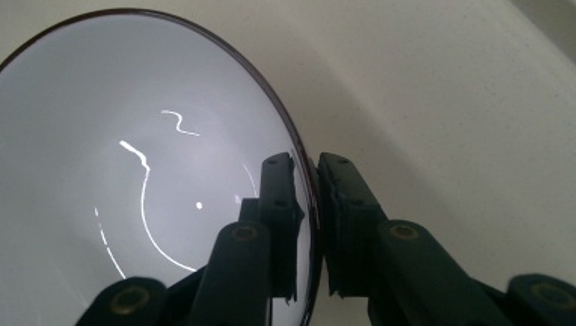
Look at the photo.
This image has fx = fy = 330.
Prompt: point column 147, row 207 further from lens than point column 186, row 292
(yes/no)
Response: Yes.

Prompt: What's the camera depth reading for point column 507, row 184 (cm)? Just the number.
Response: 12.3

Prompt: Tell me the distance from the viewpoint to point column 374, row 95. Report lengths in cm. Just the number.
Response: 13.5

Prompt: How far does point column 147, row 207 sit from point column 374, row 95 (cm)? Just the number.
Response: 10.6

Prompt: Check whether the distance from the camera to point column 465, row 178 exceeds 20 cm. (yes/no)
Response: No.

Prompt: Estimate the distance between the camera and point column 101, row 266. Report lengths in cm. Just the number.
Response: 14.4

Prompt: depth of point column 337, row 314
Report lengths in cm. Just the number.
Response: 13.6

